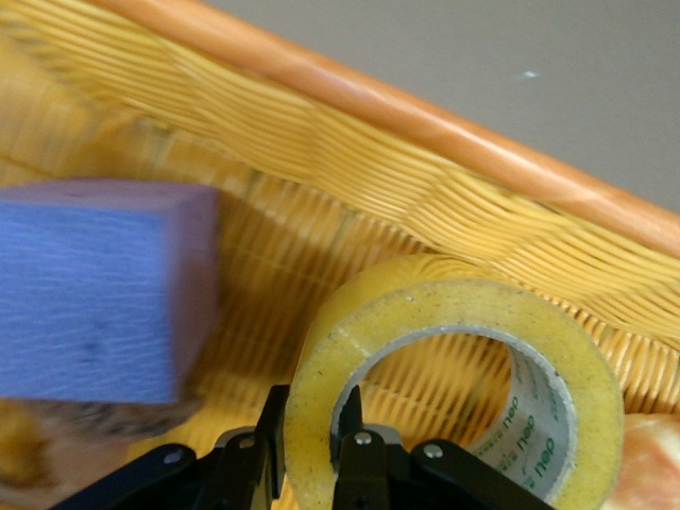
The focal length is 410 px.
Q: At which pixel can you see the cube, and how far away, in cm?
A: (96, 288), 11.6 centimetres
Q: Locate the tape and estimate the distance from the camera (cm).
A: (458, 302), 11.8 centimetres
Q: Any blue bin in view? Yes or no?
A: no
